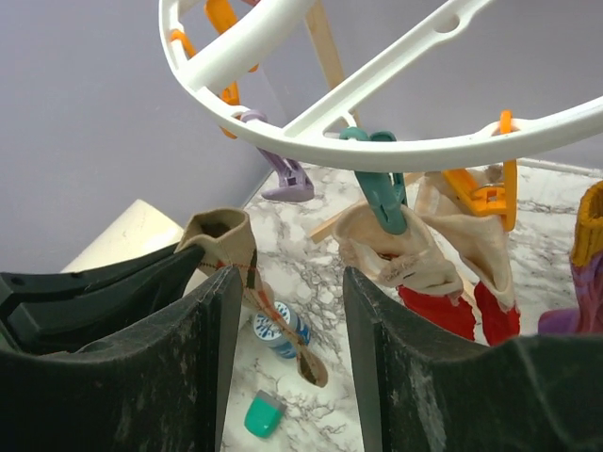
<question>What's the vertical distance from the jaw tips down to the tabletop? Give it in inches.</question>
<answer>I'd estimate 15.5 inches.</answer>
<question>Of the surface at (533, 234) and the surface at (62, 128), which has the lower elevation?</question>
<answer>The surface at (533, 234) is lower.</answer>
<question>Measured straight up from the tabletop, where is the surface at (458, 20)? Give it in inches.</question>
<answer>Its height is 16.4 inches.</answer>
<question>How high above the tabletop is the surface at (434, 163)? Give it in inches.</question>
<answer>Its height is 16.0 inches.</answer>
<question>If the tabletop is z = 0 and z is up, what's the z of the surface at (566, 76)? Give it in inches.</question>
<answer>It's 6.1 inches up.</answer>
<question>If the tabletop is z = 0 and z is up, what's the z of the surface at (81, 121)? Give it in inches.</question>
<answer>Its height is 12.6 inches.</answer>
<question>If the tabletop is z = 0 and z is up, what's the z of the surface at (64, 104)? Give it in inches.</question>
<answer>Its height is 13.9 inches.</answer>
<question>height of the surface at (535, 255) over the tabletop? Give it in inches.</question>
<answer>Its height is 0.0 inches.</answer>
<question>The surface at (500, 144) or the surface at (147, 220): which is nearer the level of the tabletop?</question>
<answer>It's the surface at (147, 220).</answer>
